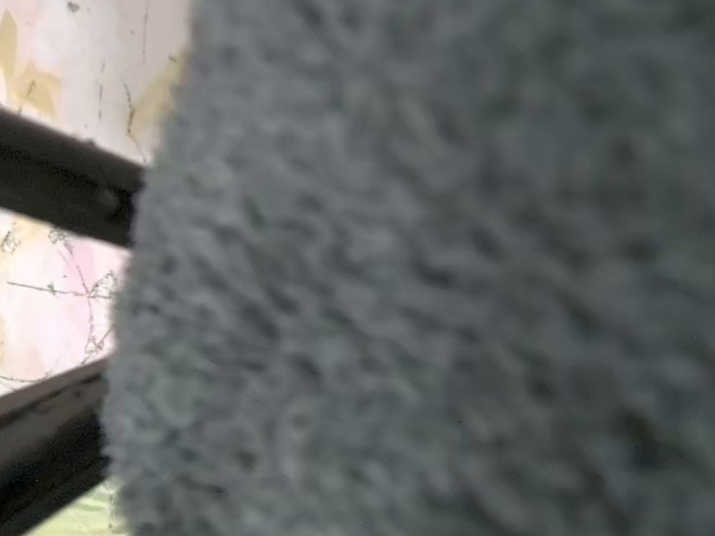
Prompt: Going by depth from the camera, is the surface at [44, 81] the nearer one relative to the surface at [633, 173]?
Response: no

Prompt: Need depth of the surface at [630, 465] from the camera.
Response: roughly 6.6 cm

Prompt: I want to know how far the surface at [589, 108] is from the camera.
Response: roughly 6.4 cm

Prompt: Report the depth value at the surface at [597, 125].
Response: roughly 6.5 cm

Prompt: Depth reading at the surface at [551, 84]?
Response: roughly 6.4 cm

Prompt: Could you estimate how far the surface at [605, 42] is from the camera?
Response: roughly 6.3 cm

